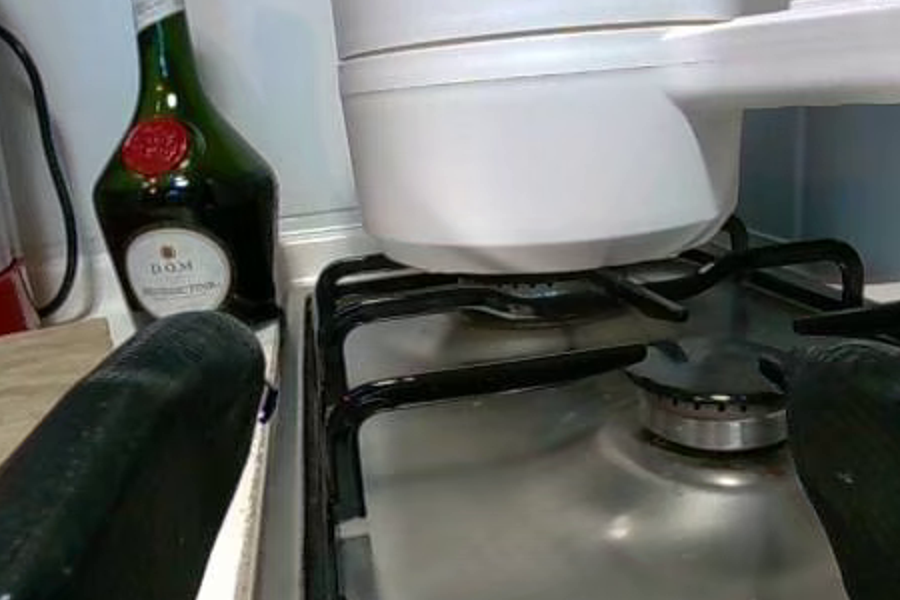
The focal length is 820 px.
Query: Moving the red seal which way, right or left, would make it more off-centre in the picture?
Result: left
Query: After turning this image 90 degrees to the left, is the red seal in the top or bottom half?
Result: bottom
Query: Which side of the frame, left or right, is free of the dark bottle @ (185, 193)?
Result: right
